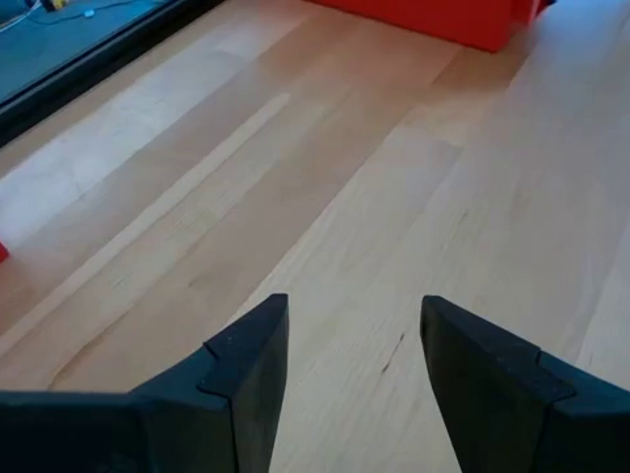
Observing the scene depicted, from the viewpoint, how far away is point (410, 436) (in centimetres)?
16.9

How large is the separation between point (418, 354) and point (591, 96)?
0.23m

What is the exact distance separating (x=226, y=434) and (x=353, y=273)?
0.16m

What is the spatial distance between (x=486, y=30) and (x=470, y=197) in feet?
0.53

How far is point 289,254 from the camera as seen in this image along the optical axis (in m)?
0.23

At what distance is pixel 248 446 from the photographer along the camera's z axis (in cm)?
6.9

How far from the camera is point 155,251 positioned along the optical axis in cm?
23.8

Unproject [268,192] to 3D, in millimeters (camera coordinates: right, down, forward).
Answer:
(-29, -27, 259)

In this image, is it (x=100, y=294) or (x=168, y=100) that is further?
(x=168, y=100)

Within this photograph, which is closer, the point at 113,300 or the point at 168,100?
the point at 113,300

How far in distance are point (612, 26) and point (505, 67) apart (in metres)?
0.10

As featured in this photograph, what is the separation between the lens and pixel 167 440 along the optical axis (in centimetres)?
4.1

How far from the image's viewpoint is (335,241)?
233 millimetres

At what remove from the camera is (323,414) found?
177mm

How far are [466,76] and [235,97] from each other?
17.4 cm

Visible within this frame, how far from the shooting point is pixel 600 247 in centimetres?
21.7

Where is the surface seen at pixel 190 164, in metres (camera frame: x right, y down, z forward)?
(-0.083, -0.048, 0.282)

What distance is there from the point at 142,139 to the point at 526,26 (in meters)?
0.32

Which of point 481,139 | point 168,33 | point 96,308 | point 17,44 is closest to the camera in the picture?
point 96,308

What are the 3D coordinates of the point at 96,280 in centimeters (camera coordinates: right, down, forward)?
(-12.0, 2.4, 22.9)

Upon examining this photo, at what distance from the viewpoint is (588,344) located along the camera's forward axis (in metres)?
0.19

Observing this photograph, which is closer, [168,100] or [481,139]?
[481,139]

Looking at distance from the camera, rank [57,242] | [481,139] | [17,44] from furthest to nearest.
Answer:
[17,44]
[481,139]
[57,242]
